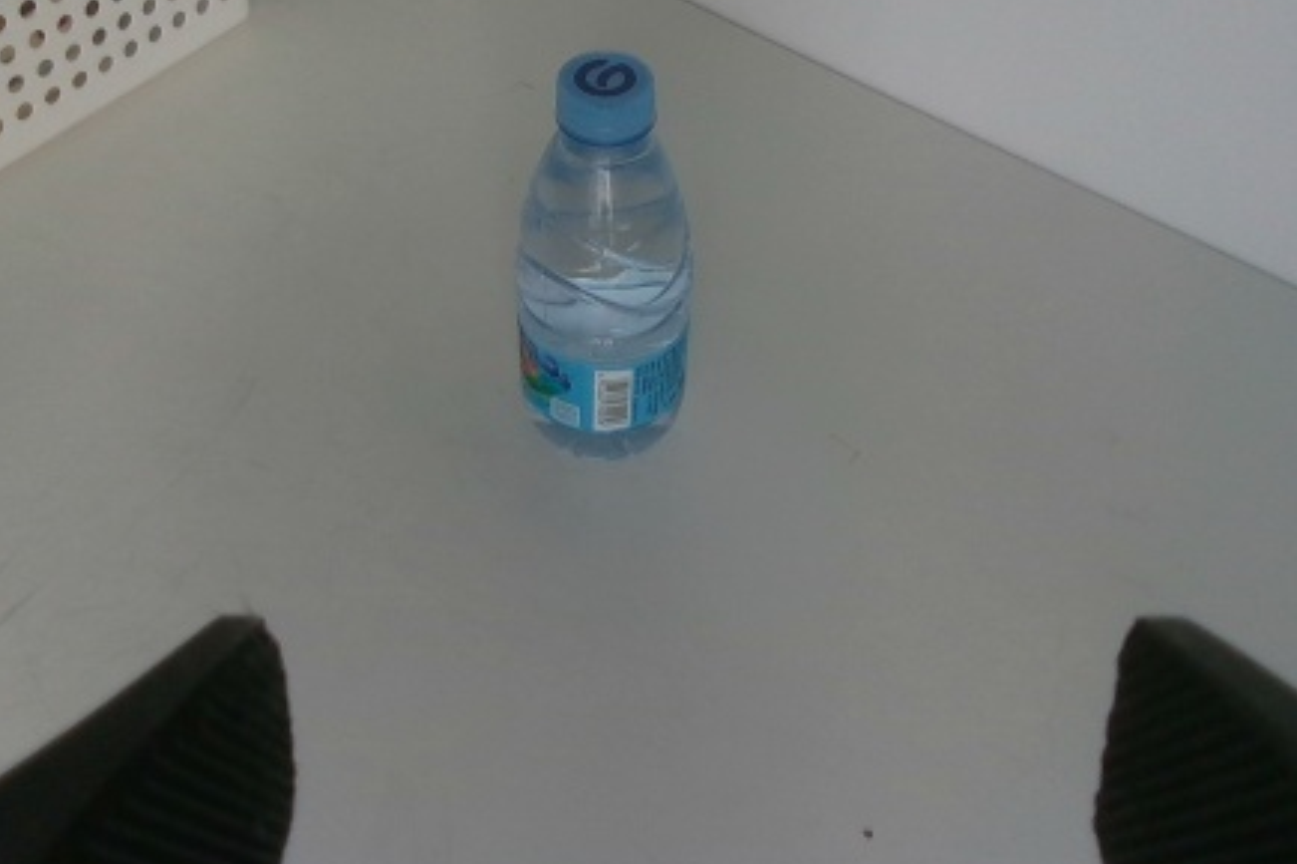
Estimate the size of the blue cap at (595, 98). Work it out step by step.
True size ≈ 3.0 cm
Opposite edges: (557, 98), (652, 98)
Size in the image = 652 − 557 = 95 px
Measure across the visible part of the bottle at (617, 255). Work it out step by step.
True size ≈ 5.9 cm
Opposite edges: (518, 255), (688, 255)
Size in the image = 688 − 518 = 170 px
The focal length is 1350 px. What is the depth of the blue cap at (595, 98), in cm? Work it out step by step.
Distance from the camera = focal length × true size / size in the image = 1350 × 3.0 / 95 = 42.6 cm
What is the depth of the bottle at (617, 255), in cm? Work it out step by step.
Distance from the camera = focal length × true size / size in the image = 1350 × 5.9 / 170 = 46.9 cm
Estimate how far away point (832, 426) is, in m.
0.552
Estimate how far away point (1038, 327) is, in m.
0.593
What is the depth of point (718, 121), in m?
0.685
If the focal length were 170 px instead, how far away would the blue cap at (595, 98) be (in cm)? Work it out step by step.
Distance from the camera = focal length × true size / size in the image = 170 × 3.0 / 95 = 5.4 cm
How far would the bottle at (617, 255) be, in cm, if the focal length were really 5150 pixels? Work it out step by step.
Distance from the camera = focal length × true size / size in the image = 5150 × 5.9 / 170 = 178.7 cm
